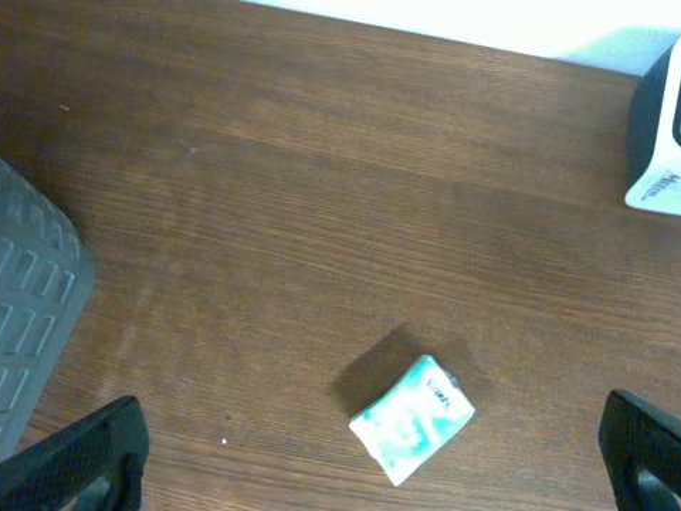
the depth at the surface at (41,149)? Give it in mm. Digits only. 421
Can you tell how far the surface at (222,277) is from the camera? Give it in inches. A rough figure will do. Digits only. 15
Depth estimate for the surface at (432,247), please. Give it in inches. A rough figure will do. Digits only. 15
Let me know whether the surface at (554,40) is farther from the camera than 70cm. No.
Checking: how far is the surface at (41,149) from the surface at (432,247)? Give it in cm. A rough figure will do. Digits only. 35
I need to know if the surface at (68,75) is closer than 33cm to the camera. No.
